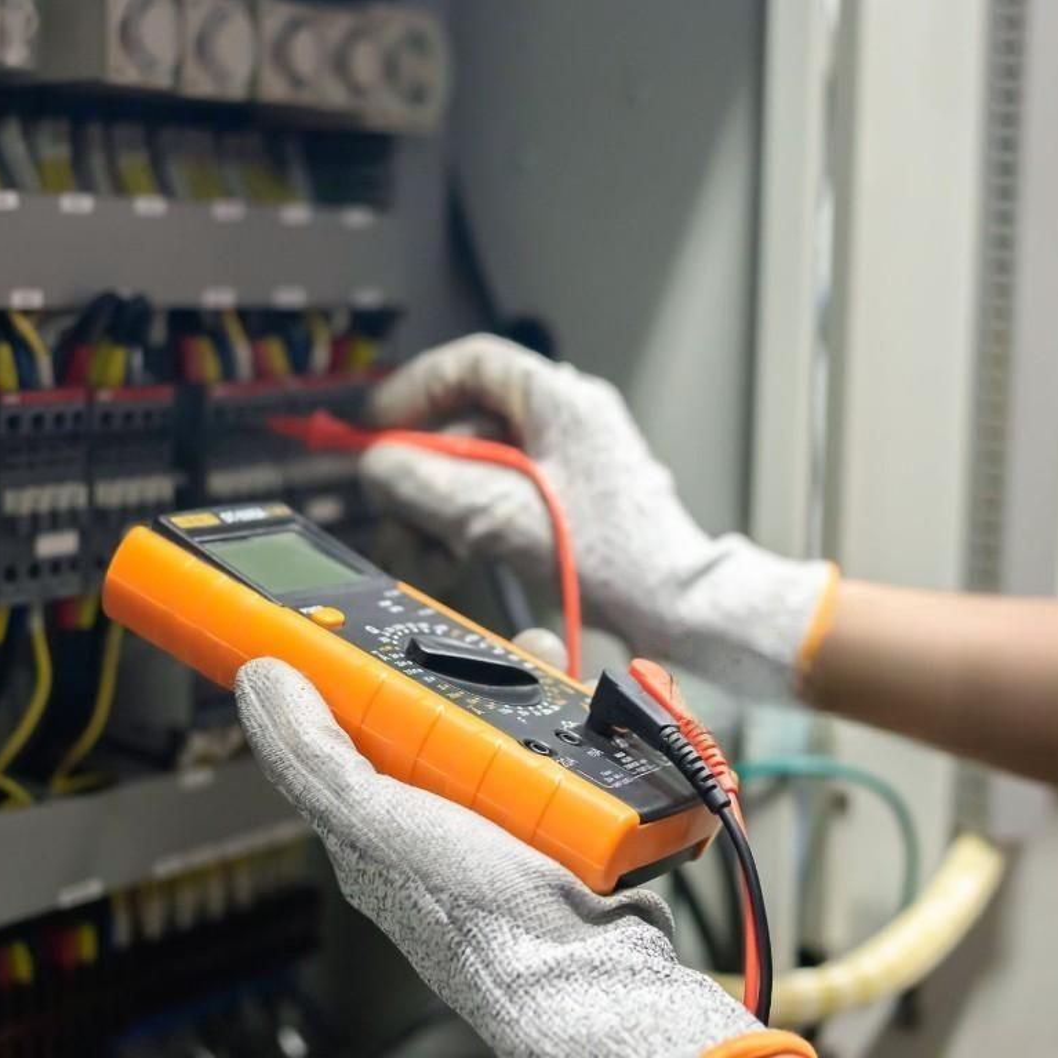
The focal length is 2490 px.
What depth does the camera see the orange digital multimeter at pixel <411, 683> at in mm? A rough figure will do. Spell it out. six hundred twenty-two millimetres
Camera distance of the surface at <632, 36> in mm? A rough figure will do. Spell it out. eight hundred fifty-five millimetres
Find the depth of the surface at <84, 575>. Measure in mm. A rough figure will do. Spell it out. seven hundred seventy-four millimetres
camera to the surface at <890, 51> distance pls
Measure in mm. A rough figure will do. Spell it out. eight hundred eleven millimetres
What distance separates the surface at <337, 258> from the camera in mm? A rough figure will do. Spell it out. eight hundred fifty-two millimetres
